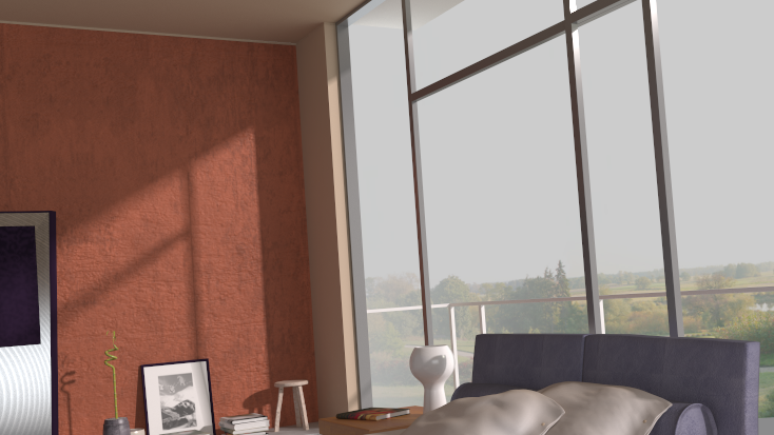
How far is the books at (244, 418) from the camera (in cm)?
636.1
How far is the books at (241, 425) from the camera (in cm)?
635.4
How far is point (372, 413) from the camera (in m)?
4.721
